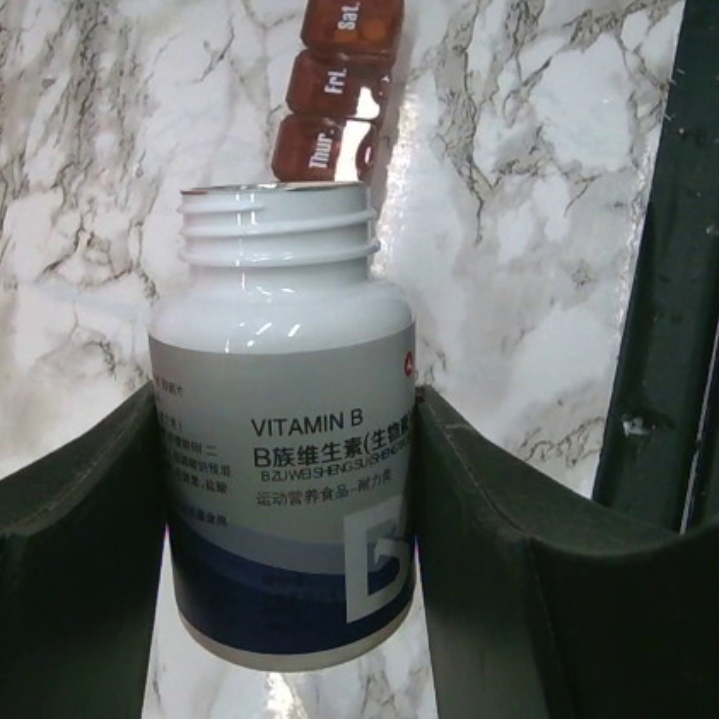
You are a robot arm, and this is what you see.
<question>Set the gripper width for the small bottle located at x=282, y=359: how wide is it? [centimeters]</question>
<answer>A grasp on the small bottle located at x=282, y=359 requires a jaw opening of about 4 cm.</answer>
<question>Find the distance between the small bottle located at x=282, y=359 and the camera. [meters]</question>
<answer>The distance from the camera to the small bottle located at x=282, y=359 is 0.10 m.</answer>
